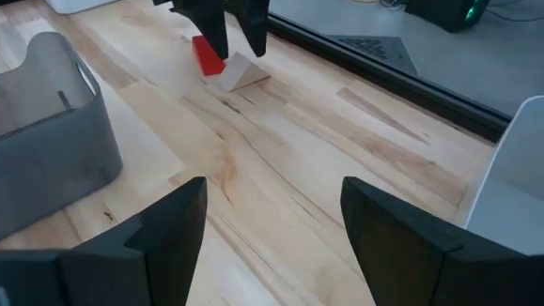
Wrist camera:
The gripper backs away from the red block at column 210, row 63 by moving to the right.
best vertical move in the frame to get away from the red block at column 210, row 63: down
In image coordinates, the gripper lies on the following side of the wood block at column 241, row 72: right.
